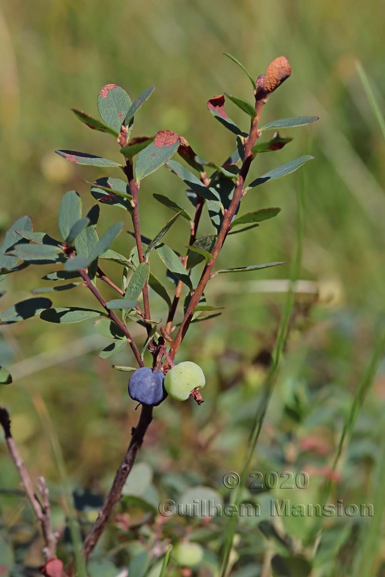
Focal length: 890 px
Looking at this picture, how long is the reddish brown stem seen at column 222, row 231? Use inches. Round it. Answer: 2 in
